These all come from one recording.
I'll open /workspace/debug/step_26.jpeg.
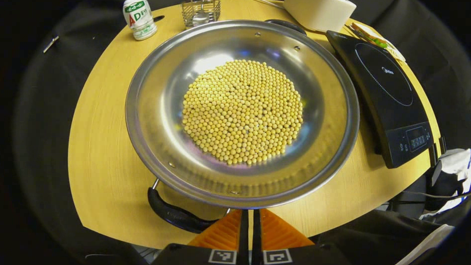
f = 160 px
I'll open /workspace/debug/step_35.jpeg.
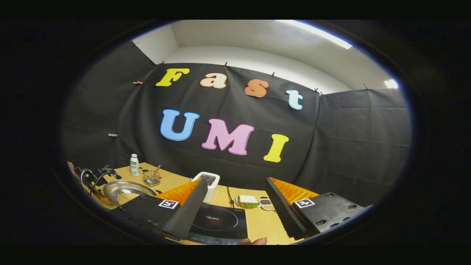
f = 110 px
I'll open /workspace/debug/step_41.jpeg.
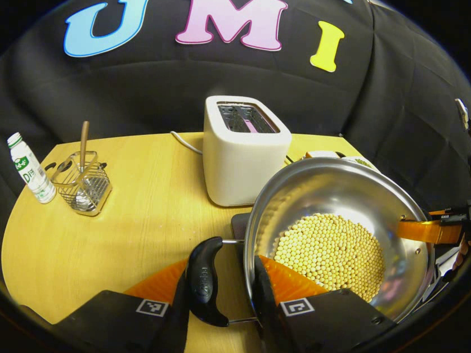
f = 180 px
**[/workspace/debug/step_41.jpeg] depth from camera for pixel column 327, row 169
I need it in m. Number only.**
0.209

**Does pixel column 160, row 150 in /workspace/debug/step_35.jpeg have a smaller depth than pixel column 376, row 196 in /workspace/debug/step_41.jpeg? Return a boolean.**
false

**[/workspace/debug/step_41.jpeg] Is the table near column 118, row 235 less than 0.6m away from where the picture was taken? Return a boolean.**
true

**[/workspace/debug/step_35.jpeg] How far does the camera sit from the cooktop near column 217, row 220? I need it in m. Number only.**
0.350

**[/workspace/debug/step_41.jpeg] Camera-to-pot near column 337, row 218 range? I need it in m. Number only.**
0.223

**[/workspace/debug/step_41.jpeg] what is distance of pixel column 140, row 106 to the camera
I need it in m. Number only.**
0.531

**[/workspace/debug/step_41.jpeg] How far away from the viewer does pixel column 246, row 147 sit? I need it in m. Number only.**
0.246

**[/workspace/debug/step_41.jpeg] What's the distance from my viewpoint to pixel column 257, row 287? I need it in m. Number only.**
0.097

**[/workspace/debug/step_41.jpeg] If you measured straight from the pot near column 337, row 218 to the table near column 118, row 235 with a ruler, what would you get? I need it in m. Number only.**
0.361

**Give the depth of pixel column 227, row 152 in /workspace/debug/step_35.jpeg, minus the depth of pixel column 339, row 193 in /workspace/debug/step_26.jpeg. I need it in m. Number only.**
0.681

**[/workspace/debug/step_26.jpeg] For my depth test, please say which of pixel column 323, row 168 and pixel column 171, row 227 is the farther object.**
pixel column 171, row 227

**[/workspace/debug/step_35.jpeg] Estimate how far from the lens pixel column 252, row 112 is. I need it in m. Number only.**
0.858

